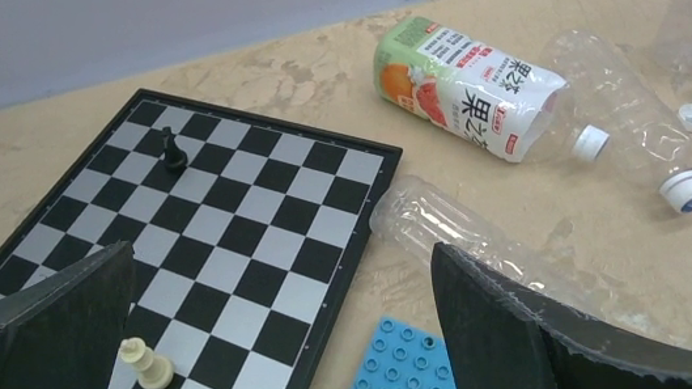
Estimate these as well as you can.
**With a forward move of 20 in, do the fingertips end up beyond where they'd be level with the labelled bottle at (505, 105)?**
Yes.

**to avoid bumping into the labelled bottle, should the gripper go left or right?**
Left.

